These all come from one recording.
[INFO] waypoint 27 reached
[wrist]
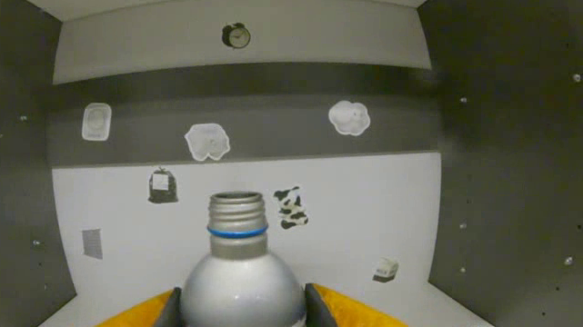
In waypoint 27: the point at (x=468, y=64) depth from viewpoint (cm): 25.3
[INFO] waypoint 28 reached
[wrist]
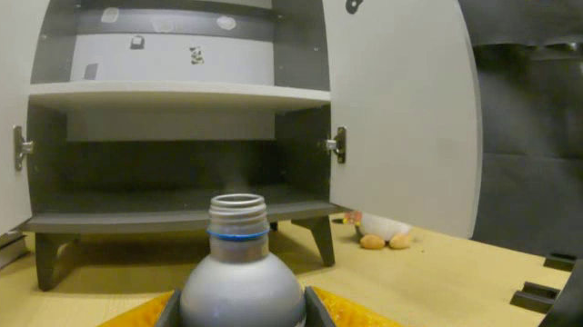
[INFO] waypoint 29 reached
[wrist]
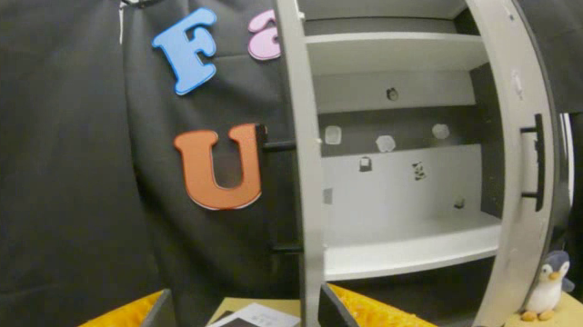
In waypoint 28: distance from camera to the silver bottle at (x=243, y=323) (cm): 9.8
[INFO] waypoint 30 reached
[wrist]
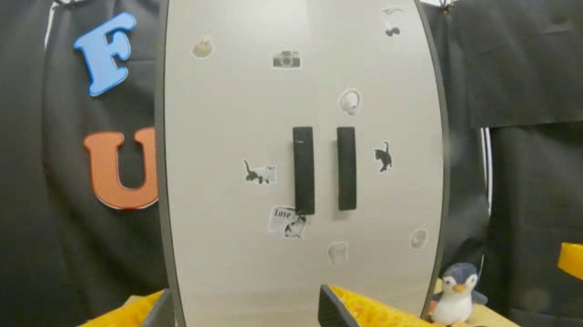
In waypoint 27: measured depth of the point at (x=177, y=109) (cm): 27.4
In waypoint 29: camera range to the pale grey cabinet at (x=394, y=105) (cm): 69.2
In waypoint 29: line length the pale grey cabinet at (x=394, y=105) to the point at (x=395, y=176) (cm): 20.0
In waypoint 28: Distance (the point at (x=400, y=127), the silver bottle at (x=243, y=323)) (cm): 30.1
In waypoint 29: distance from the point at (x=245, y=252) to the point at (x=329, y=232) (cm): 41.6
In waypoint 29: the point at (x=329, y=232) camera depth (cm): 70.1
